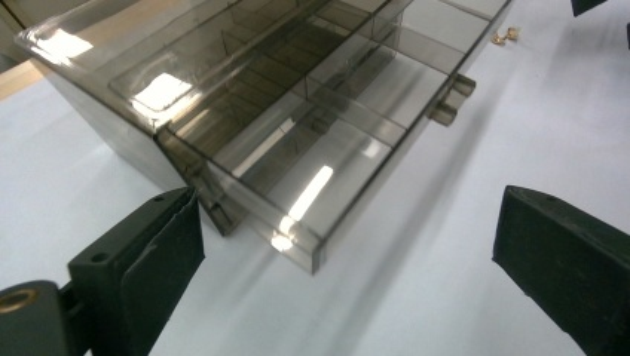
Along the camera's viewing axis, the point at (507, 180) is 0.237 m out.
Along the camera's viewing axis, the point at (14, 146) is 0.267 m out.
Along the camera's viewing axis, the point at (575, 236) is 0.067 m out.
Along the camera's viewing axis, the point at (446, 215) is 0.224 m out.
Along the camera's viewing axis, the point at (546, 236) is 0.075 m out.
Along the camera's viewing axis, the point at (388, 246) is 0.213 m out.
